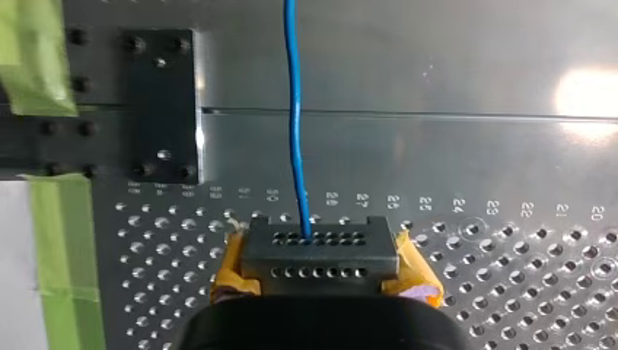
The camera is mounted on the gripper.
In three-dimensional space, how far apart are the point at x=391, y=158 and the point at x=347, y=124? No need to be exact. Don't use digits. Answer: thirty-five millimetres
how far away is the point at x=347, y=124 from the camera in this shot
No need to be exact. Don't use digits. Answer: two hundred seventy-four millimetres
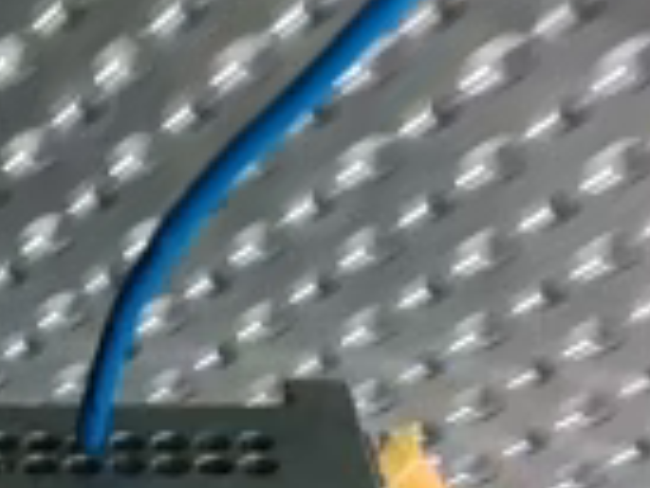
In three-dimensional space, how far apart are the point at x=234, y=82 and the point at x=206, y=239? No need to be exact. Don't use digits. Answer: thirty-five millimetres
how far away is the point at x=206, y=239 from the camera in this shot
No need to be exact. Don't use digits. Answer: two hundred sixty-four millimetres
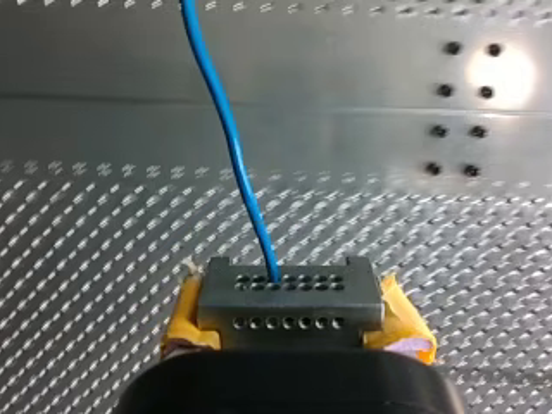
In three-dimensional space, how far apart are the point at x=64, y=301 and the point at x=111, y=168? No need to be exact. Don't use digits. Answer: one hundred thirty-three millimetres
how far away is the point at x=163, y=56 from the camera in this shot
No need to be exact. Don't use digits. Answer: three hundred ninety-eight millimetres
